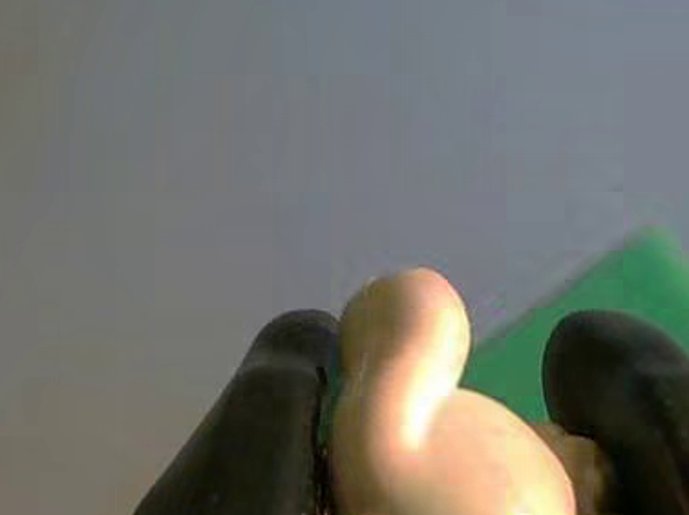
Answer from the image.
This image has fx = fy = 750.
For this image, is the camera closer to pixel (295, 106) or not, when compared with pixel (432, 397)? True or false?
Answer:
false
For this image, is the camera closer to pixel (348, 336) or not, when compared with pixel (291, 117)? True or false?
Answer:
true
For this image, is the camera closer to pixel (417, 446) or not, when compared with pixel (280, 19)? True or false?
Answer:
true
